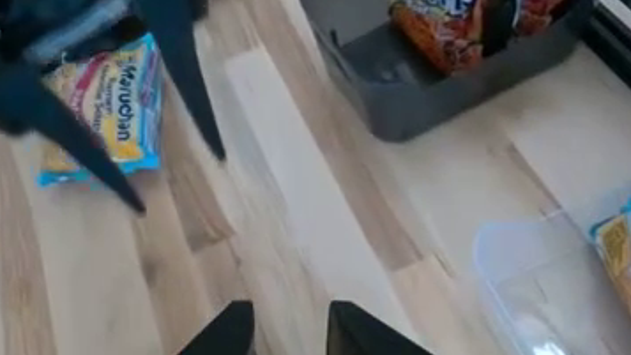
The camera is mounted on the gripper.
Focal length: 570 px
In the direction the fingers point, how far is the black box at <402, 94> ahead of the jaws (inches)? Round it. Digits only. 13
